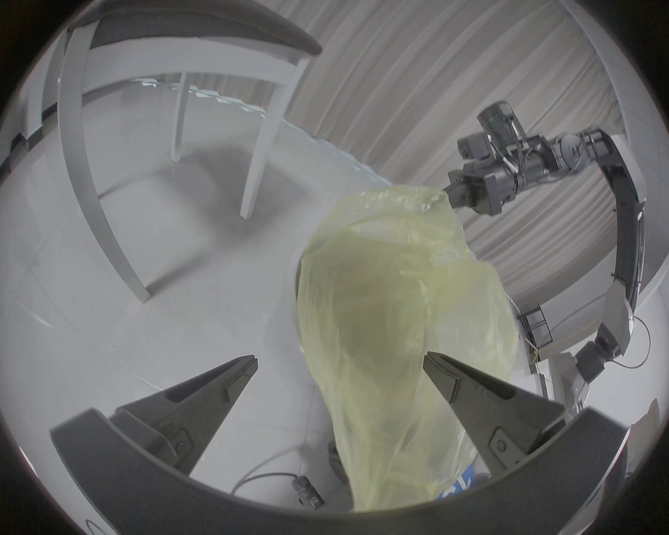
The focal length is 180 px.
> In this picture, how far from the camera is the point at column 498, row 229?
~136.9 cm
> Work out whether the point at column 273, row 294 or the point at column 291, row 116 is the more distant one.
the point at column 291, row 116
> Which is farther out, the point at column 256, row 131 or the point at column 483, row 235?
the point at column 483, row 235
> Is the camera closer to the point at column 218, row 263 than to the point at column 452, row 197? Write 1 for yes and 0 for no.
0
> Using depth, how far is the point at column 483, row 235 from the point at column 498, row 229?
~17.6 cm
